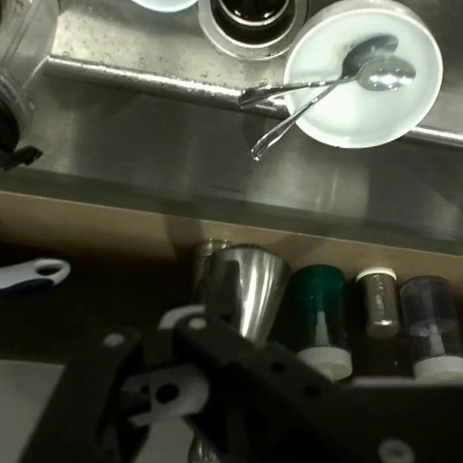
Query: For a two-finger grasp, how wide is the metal cylinder at (377, 277)?
Result: about 3.8 cm
Query: How much distance lies between the handle at (274, 134) and the metal cylinder at (377, 277), point to point?
Result: about 20.1 cm
Query: What is the true length of the metal cylinder at (377, 277), not its size in pixels?
Result: about 8.0 cm
